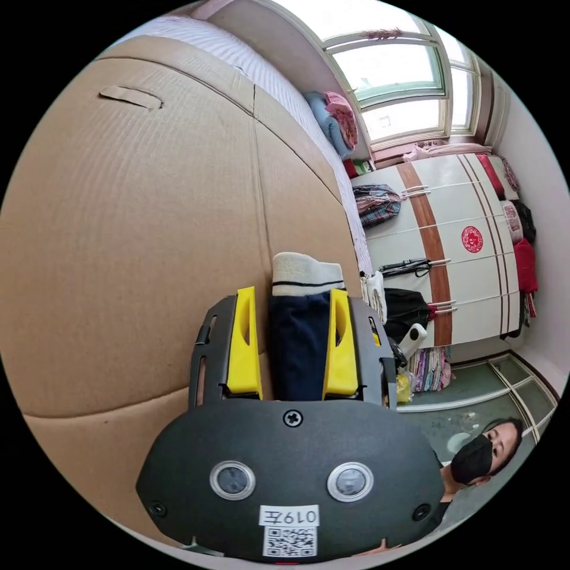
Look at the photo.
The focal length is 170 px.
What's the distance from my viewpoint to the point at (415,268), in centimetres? 210.9 cm
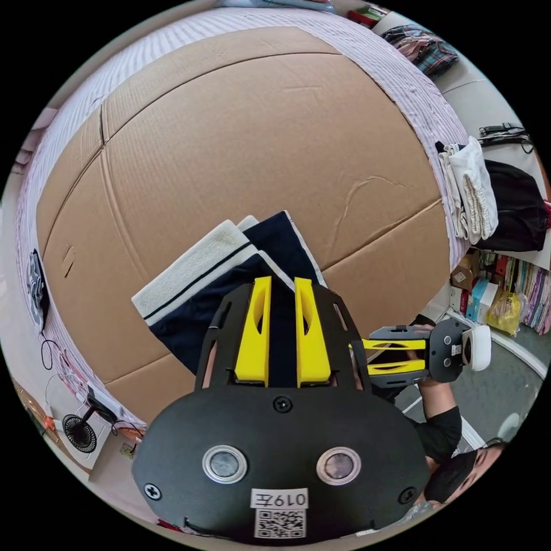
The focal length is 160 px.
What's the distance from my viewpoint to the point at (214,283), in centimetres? 29.1 cm
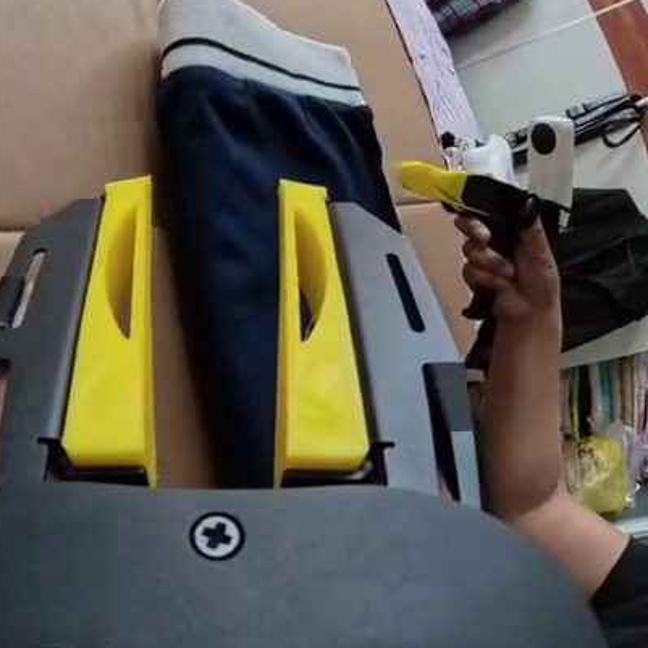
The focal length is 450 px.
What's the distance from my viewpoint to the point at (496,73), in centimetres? 245.0 cm
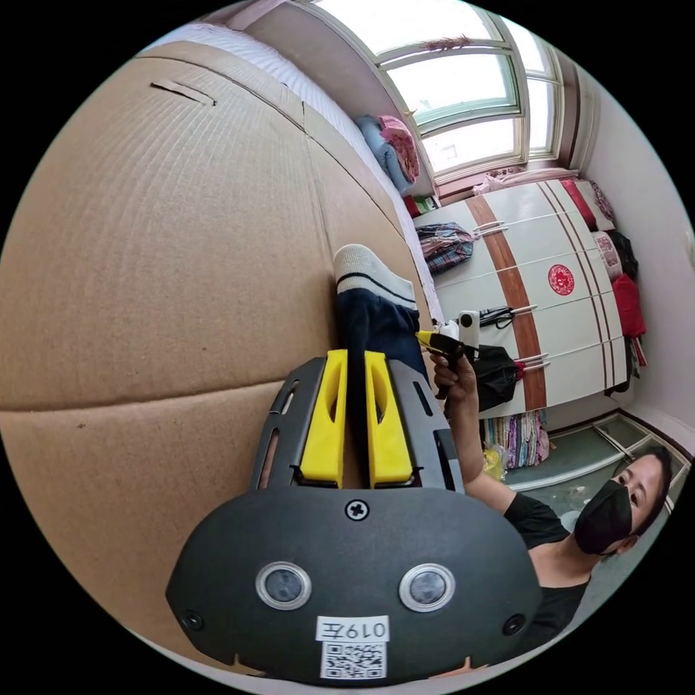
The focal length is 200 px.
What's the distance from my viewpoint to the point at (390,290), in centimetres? 36.8 cm
